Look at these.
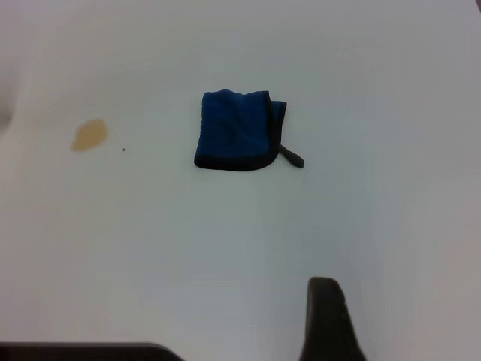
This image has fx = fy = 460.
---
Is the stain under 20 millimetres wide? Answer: No
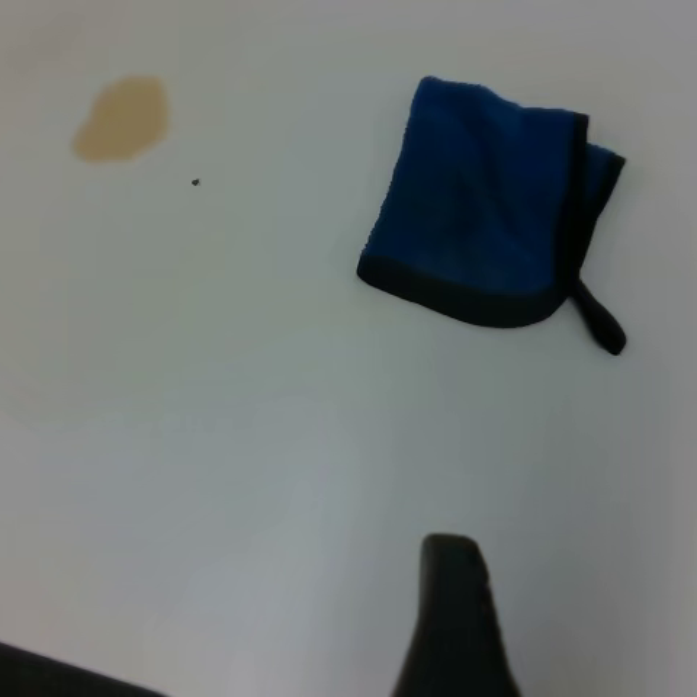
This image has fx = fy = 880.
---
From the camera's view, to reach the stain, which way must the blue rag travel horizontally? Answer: Left
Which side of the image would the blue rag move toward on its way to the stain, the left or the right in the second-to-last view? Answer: Left
